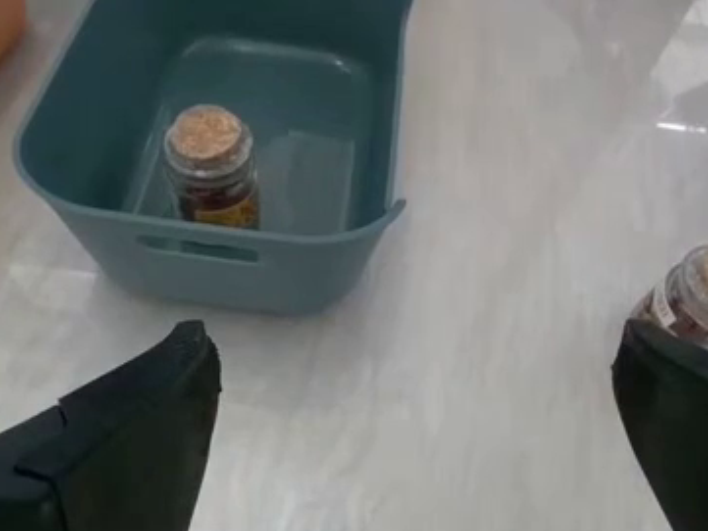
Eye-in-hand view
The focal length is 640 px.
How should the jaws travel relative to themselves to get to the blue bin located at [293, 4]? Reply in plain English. It needs 47 millimetres left, 61 millimetres up and 287 millimetres forward.
